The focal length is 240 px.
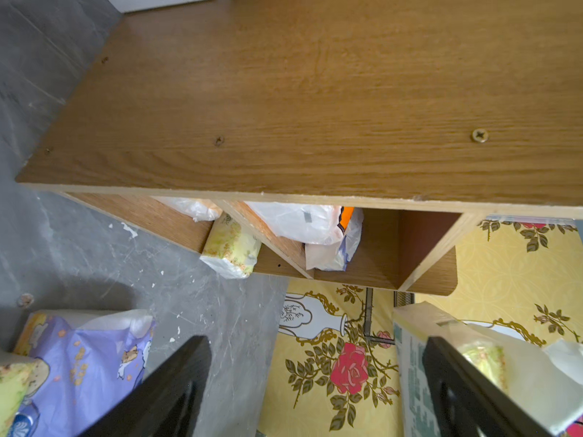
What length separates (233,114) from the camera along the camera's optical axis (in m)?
0.171

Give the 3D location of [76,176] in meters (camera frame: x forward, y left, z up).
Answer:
(0.191, 0.154, 0.029)

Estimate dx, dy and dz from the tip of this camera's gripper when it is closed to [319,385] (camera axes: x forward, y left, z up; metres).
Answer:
(0.643, -0.079, -0.419)

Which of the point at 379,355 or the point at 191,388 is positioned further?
the point at 379,355

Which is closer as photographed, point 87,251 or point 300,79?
point 300,79

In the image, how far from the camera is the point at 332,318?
0.817 meters

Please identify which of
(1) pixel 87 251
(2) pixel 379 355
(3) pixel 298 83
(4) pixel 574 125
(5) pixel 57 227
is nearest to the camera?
(4) pixel 574 125

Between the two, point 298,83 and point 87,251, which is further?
point 87,251

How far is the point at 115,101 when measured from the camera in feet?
0.699

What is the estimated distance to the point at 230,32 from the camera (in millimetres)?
208

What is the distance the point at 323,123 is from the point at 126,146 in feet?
0.478

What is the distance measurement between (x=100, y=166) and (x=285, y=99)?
0.464ft

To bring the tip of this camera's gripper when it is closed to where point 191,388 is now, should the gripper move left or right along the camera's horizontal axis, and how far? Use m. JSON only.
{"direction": "left", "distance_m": 0.043}

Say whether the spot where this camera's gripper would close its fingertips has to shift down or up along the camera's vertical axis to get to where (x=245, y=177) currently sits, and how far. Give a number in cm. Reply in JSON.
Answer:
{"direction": "up", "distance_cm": 7.1}

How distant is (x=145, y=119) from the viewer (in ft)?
0.637

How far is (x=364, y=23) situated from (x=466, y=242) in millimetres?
880

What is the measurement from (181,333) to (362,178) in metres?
0.373

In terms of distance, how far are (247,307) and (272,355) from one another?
327 mm

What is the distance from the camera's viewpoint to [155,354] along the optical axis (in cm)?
34.2

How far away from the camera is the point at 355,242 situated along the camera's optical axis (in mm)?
336

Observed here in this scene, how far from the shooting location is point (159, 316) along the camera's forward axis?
0.343m

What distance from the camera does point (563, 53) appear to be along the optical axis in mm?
118

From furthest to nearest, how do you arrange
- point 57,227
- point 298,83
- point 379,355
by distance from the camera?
point 379,355
point 57,227
point 298,83

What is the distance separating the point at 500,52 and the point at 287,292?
0.849 metres

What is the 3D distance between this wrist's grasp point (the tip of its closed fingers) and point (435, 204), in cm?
8.5

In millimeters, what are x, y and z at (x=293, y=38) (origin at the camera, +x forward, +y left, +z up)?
(183, -3, 128)

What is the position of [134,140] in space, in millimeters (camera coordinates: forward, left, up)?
(189, 114, 54)
